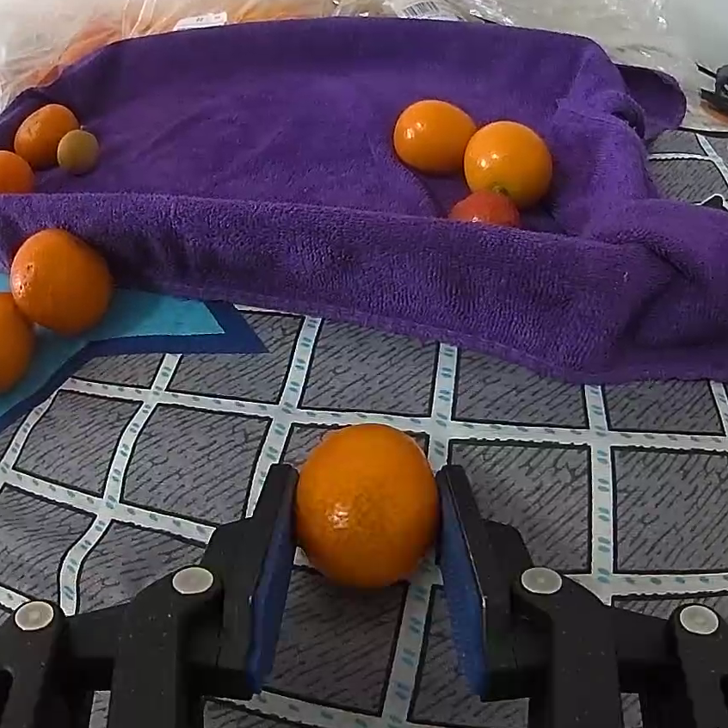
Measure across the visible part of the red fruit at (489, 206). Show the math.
Actual span ≈ 2.0 cm
Endpoints: (456, 203), (518, 210)
Apparent span = √((518 − 456)² + (210 − 203)²) = 62 px
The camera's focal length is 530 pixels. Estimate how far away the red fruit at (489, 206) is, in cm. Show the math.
Distance from the camera = focal length × actual span / apparent span = 530 × 2.0 / 62 = 17.1 cm
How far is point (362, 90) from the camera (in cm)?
26.6
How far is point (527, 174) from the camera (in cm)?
17.2
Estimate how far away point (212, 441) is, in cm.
13.7
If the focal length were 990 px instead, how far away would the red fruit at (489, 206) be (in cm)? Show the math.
Distance from the camera = focal length × actual span / apparent span = 990 × 2.0 / 62 = 31.9 cm
